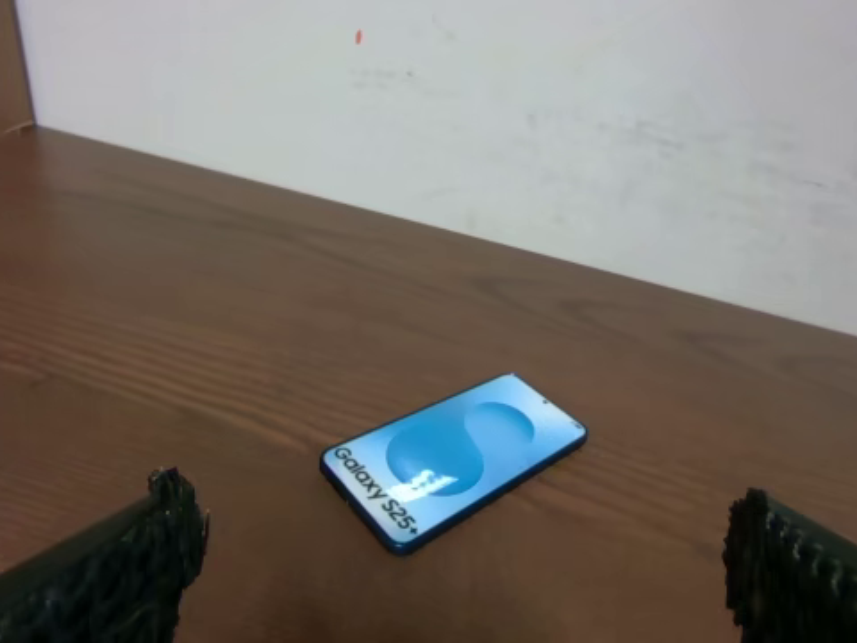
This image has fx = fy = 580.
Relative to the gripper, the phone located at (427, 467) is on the left.
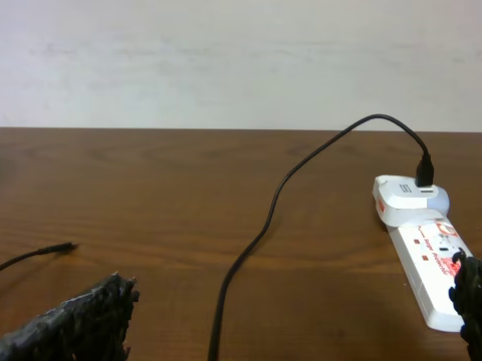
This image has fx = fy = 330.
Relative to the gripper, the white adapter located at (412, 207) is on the right.
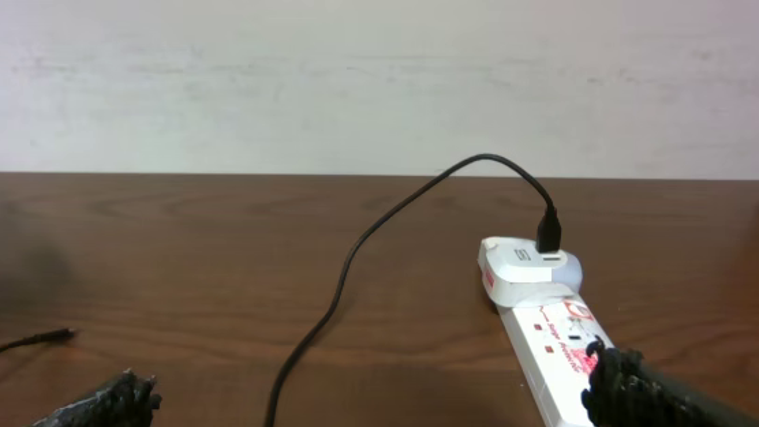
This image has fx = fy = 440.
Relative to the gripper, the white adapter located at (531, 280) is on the right.
